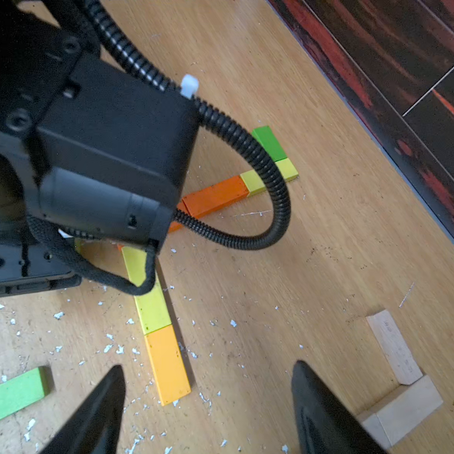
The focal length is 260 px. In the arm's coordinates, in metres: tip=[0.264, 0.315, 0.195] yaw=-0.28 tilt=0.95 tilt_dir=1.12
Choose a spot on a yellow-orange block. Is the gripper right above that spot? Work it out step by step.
Yellow-orange block: pixel (168, 370)
Spot straight below the gripper: (162, 371)
Error right in the picture ≈ 0.006 m
Error up in the picture ≈ 0.002 m
Picture right, in the arm's axes = (cos(yaw), sin(yaw)) = (cos(-0.28), sin(-0.28)) = (0.961, -0.276)
Picture up, in the arm's axes = (-sin(yaw), cos(yaw)) = (0.276, 0.961)
Move = error right × picture right + error up × picture up = 0.006 × (0.961, -0.276) + 0.002 × (0.276, 0.961) = (0.006, 0.000) m
New position = tip + move = (0.264, 0.315) + (0.006, 0.000) = (0.270, 0.315) m
Distance to move = √(0.006² + 0.000²) = 0.006 m
Lined up (within 0.02 m)? 0.006 < 0.02, so yes
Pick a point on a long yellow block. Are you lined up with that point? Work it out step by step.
Long yellow block: pixel (150, 302)
Spot straight below the gripper: (162, 371)
Error right in the picture ≈ -0.016 m
Error up in the picture ≈ 0.059 m
Picture right, in the arm's axes = (cos(yaw), sin(yaw)) = (cos(-0.28), sin(-0.28)) = (0.961, -0.276)
Picture up, in the arm's axes = (-sin(yaw), cos(yaw)) = (0.276, 0.961)
Move = error right × picture right + error up × picture up = -0.016 × (0.961, -0.276) + 0.059 × (0.276, 0.961) = (0.001, 0.061) m
New position = tip + move = (0.264, 0.315) + (0.001, 0.061) = (0.265, 0.376) m
Distance to move = √(0.001² + 0.061²) = 0.061 m
Lined up (within 0.02 m)? 0.061 ≥ 0.02, so no
